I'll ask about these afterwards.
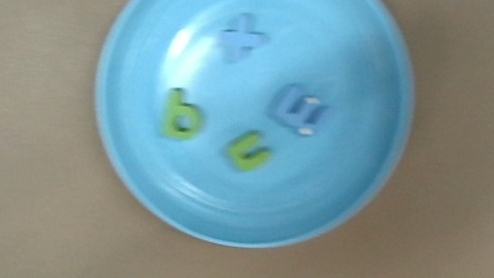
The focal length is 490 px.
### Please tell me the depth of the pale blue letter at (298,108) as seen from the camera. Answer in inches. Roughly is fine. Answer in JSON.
{"value_in": 13}

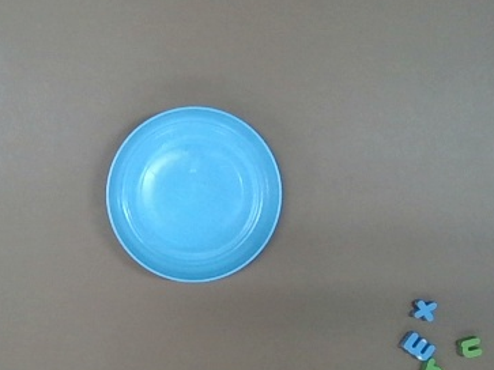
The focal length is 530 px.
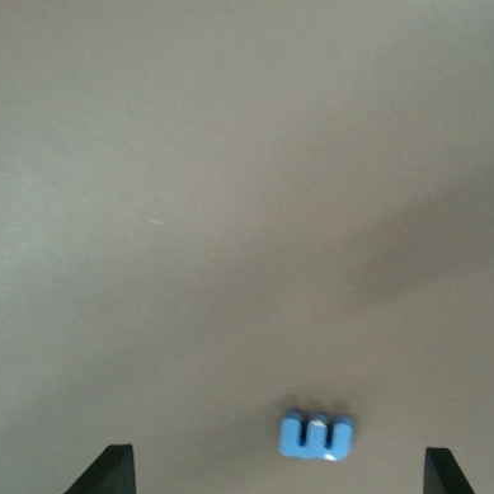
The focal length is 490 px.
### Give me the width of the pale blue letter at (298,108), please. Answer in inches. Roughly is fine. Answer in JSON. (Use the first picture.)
{"value_in": 1}

